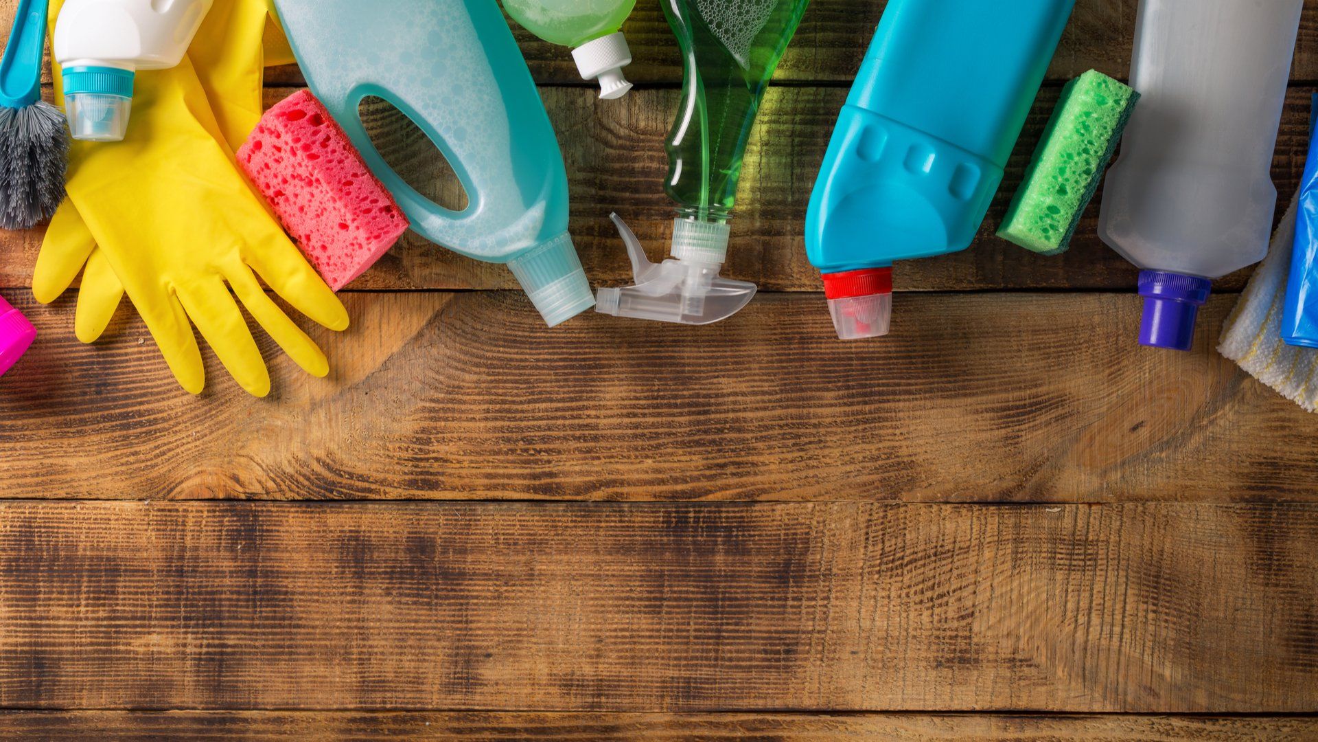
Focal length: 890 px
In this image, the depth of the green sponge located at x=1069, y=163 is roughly 0.427 m.
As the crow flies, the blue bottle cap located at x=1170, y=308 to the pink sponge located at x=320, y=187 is 0.430 m.
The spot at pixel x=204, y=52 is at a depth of 0.466 m.
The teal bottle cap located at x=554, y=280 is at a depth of 0.448 m.
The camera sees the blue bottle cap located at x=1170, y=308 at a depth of 0.452 m.
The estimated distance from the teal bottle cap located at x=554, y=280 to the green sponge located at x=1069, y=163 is 0.256 m.
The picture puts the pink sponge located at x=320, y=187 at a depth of 0.439 m.
